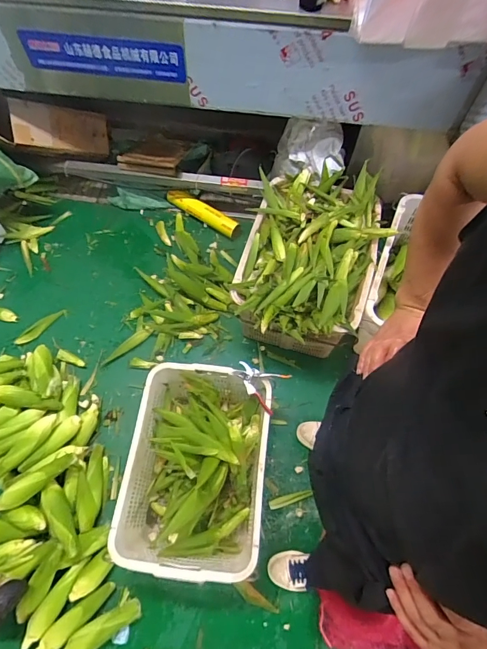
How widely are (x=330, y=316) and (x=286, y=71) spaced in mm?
844

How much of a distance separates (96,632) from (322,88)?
191.6 cm

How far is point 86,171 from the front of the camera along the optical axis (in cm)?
187.2

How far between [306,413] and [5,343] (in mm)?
1356

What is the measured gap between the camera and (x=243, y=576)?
1.037m

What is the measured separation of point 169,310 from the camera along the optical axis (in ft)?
5.602

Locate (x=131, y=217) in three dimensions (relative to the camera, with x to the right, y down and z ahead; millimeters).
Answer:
(-583, -562, 1979)

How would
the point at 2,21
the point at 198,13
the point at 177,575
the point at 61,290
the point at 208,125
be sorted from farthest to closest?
the point at 208,125 > the point at 61,290 > the point at 2,21 > the point at 198,13 > the point at 177,575

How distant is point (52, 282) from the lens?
71.10 inches

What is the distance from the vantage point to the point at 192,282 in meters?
1.707

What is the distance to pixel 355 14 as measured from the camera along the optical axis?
108.5 centimetres

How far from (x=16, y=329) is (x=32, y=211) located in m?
0.709

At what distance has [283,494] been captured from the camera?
1384 millimetres

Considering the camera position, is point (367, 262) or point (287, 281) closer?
point (287, 281)

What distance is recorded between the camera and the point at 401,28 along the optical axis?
3.365ft

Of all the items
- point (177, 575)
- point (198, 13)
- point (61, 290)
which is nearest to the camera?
point (177, 575)

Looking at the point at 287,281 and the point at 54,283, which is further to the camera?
the point at 54,283

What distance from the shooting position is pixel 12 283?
1.797 metres

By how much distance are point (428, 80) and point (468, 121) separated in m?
0.235

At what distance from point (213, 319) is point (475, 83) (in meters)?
1.258

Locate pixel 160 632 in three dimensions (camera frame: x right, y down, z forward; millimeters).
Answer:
(-263, 976, 1198)

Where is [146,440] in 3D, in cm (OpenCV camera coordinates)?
(-31.6, 37.6, 123.1)

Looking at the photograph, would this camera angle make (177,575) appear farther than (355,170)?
No
